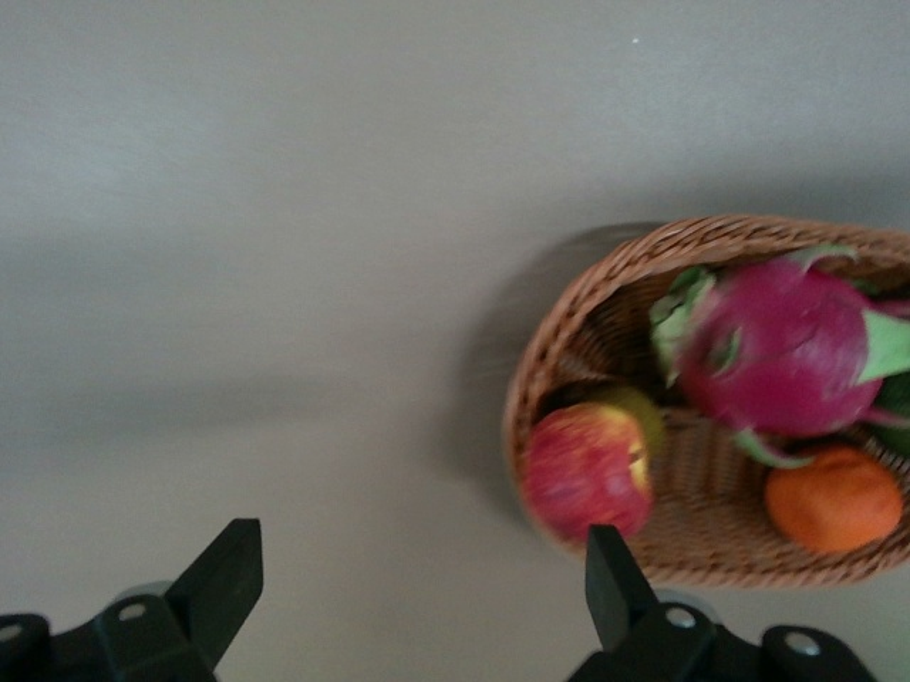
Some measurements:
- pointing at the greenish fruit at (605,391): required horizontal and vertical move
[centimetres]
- 9.9 cm to the right, 2.0 cm up
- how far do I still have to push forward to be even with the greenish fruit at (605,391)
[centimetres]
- 17.6 cm
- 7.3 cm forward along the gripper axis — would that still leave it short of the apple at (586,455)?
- yes
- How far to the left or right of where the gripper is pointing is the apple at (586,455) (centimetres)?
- 7.3 cm to the right
